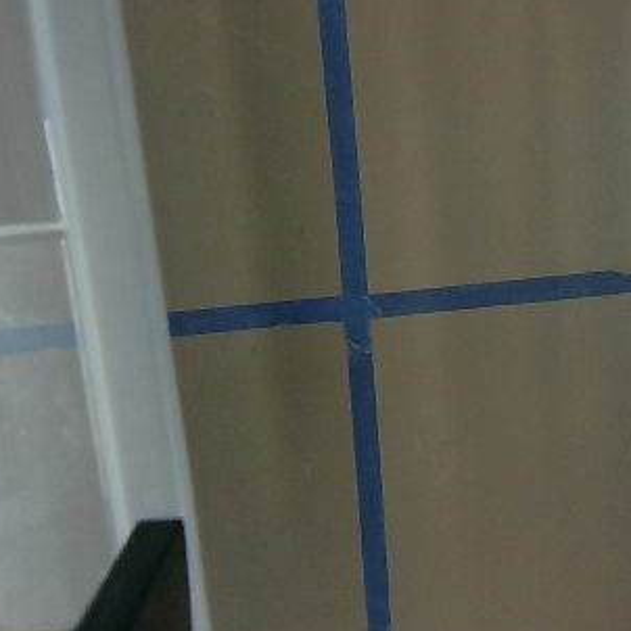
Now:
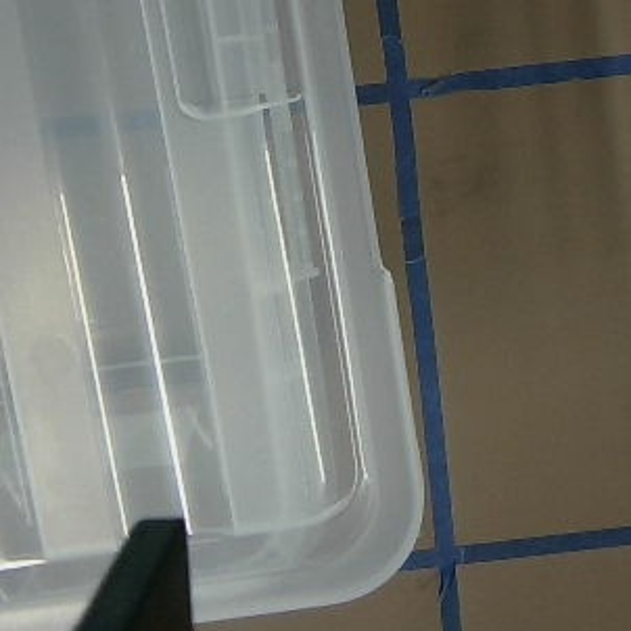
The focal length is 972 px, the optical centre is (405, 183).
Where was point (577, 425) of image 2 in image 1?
out of view
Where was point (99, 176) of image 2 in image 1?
out of view
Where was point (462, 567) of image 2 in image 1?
out of view
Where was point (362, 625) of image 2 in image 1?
out of view
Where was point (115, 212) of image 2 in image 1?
out of view
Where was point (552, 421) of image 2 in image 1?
out of view
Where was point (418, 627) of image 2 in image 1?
out of view
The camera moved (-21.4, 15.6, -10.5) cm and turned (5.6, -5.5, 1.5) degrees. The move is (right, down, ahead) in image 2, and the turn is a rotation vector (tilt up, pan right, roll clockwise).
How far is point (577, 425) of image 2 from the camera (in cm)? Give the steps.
Match in image 1: out of view, so can't triangulate
Depth by eye ≈ 49.3 cm
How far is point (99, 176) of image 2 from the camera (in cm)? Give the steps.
Match in image 1: out of view, so can't triangulate
Depth by eye ≈ 40.7 cm
